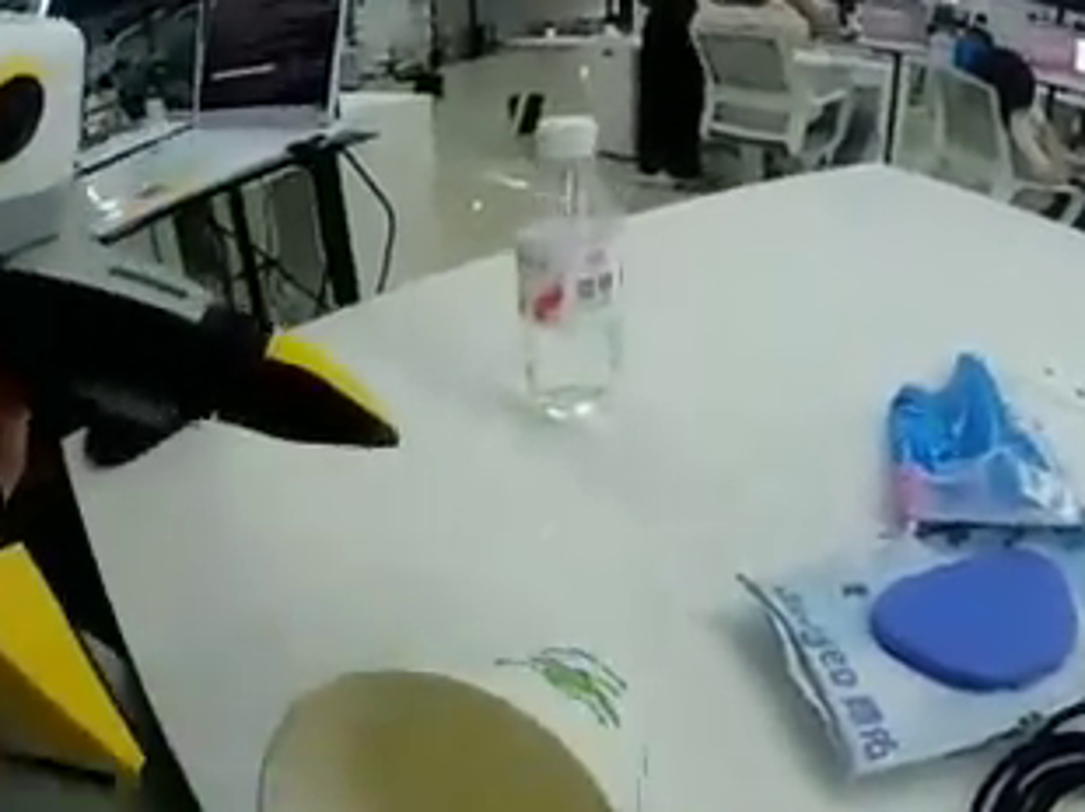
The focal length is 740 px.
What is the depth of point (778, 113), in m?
2.64
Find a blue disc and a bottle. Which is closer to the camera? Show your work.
Blue disc: at (981, 621), depth ≈ 29.9 cm
Bottle: at (568, 250), depth ≈ 37.4 cm
Comparison: 29.9 < 37.4
Closer to the camera: blue disc
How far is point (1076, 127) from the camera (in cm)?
245.2
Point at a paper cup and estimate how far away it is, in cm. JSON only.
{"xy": [404, 775], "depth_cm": 12.1}
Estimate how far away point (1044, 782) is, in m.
0.24
